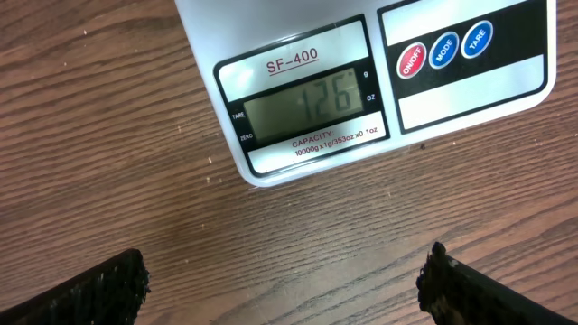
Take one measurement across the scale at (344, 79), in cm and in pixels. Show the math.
Actual size: about 15.5 cm
Edge pixels: (209, 93), (548, 93)
Size in pixels = 548 - 209 = 339 px
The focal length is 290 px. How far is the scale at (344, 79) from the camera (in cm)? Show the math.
Depth = focal length * actual size / size in pixels = 290 * 15.5 / 339 = 13.3 cm
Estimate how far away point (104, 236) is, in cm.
16.7
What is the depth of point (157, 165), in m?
0.159
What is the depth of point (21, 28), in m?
0.145
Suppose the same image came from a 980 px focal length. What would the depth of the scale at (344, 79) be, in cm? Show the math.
Depth = focal length * actual size / size in pixels = 980 * 15.5 / 339 = 44.8 cm
